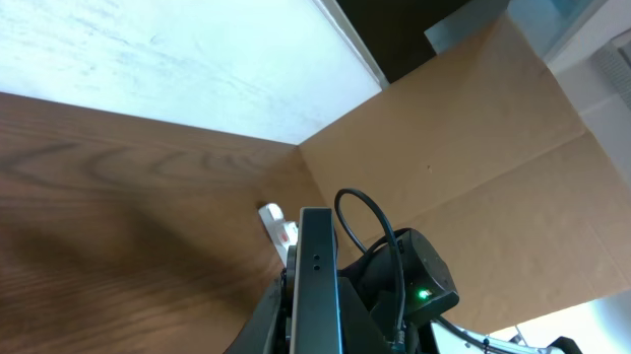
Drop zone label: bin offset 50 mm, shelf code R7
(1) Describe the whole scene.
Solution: A dark gripper with black cables and a glowing green light reaches in from the bottom of the view. Beyond it is a brown wood-grain surface with a small white object on it, and a tan cardboard panel stands on the right. A pale, bright surface fills the upper left, with a dark area near the top.
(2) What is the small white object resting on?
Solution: The small white object is on the brown wood-grain surface.
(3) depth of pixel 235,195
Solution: approx. 72.2 centimeters
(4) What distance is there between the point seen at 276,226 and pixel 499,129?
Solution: approx. 68.8 centimeters
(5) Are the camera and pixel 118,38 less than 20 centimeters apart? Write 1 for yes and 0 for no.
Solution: 0
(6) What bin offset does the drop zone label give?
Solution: The label gives a bin offset of 50 mm.
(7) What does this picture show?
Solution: It shows a black gripper over a wood-grain surface, with a small white object ahead of it and a cardboard panel to one side.
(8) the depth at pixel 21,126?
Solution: approx. 40.4 centimeters
